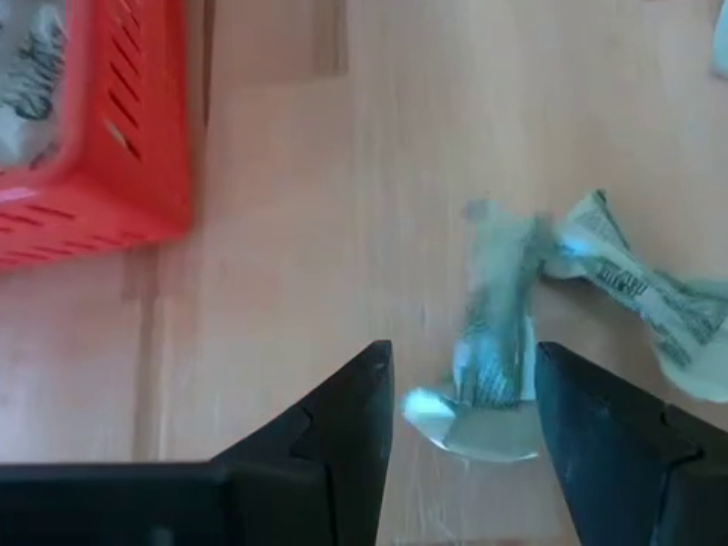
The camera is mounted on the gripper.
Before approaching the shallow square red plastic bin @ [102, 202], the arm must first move 7.2 cm to the left and 3.7 cm up.
